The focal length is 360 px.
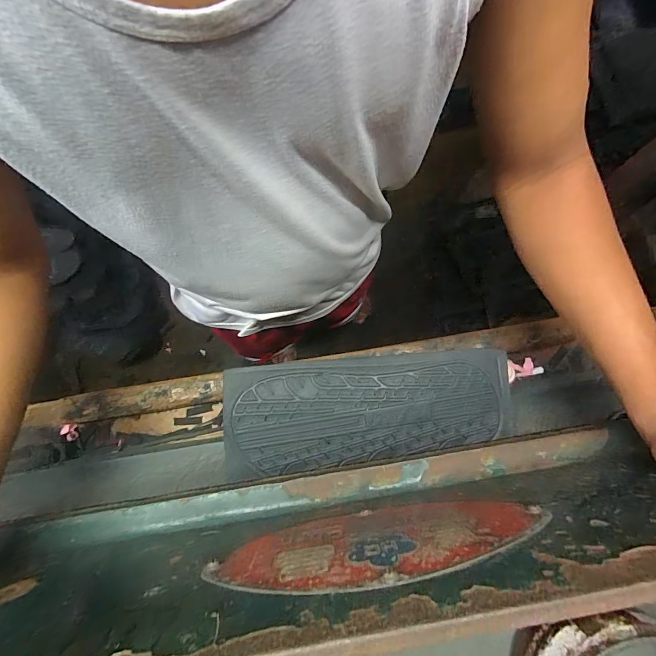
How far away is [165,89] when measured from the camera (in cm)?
18.2

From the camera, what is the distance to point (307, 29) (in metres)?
0.168

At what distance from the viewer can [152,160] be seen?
217 mm

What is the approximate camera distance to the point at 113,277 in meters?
1.119

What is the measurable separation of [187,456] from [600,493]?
1.347 feet

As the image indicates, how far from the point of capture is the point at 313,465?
0.413 meters

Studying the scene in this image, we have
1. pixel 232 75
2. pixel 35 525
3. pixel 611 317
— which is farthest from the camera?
pixel 35 525

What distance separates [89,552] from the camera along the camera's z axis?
328mm

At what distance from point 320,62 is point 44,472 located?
1.737ft

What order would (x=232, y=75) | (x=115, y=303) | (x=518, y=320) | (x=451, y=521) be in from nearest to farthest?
(x=232, y=75) → (x=451, y=521) → (x=115, y=303) → (x=518, y=320)

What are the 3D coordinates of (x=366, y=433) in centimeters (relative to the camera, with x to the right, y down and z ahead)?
(4.4, 12.1, 41.6)

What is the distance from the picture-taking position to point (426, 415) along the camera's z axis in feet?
1.379

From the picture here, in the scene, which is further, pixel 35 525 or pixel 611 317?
pixel 35 525

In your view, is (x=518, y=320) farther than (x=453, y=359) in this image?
Yes

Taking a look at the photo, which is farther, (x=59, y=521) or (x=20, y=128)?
(x=59, y=521)

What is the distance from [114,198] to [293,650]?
0.893 feet

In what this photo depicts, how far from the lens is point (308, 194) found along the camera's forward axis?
28.9 centimetres

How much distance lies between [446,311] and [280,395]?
1.200 meters

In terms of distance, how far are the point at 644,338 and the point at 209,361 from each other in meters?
1.330

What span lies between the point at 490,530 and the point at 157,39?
32.7 centimetres

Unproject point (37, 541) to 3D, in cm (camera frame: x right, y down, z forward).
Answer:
(-27.2, 20.0, 33.8)

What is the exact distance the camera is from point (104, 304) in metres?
1.131

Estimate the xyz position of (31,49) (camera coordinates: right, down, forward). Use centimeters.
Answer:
(-12.9, -12.1, 15.6)
